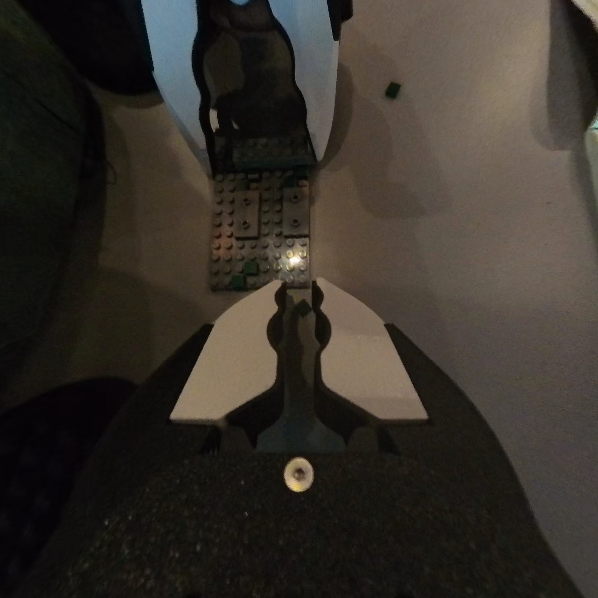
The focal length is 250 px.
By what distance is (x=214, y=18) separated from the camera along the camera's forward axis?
0.546 ft

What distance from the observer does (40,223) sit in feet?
0.481

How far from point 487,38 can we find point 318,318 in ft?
0.781

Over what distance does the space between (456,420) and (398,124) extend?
0.611 ft

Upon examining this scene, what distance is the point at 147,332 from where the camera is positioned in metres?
0.161

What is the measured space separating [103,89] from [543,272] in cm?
33.7

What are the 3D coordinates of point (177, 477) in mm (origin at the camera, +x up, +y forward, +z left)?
(-35, 49, 24)

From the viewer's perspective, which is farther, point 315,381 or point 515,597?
point 315,381

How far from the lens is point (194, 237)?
0.170 metres

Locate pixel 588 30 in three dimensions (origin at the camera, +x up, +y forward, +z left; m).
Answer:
(0.181, 0.170, -0.196)

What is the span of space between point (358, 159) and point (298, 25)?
0.241 feet

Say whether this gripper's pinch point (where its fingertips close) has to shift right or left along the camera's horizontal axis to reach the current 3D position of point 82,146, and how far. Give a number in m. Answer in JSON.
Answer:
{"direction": "left", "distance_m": 0.147}

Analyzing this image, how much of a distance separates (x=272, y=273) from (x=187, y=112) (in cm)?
10.4

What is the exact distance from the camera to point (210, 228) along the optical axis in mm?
170

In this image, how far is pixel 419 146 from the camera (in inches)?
6.56

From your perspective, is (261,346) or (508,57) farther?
(508,57)

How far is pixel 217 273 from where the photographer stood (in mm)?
162

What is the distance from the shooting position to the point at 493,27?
0.580 ft

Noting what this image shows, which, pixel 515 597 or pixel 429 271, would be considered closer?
pixel 515 597

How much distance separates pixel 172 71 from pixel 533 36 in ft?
0.785

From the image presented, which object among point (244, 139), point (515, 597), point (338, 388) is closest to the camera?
point (515, 597)

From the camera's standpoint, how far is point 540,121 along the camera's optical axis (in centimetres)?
16.2

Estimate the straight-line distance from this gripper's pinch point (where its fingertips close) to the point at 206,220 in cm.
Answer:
8.2

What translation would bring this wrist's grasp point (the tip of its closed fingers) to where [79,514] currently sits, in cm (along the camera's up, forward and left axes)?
(-4.9, -9.7, 4.2)

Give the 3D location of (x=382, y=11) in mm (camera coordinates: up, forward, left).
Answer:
(215, 188, -63)

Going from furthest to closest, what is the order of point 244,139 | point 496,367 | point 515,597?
1. point 244,139
2. point 496,367
3. point 515,597

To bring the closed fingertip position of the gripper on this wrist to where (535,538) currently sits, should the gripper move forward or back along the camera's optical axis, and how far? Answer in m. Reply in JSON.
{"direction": "back", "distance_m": 0.099}
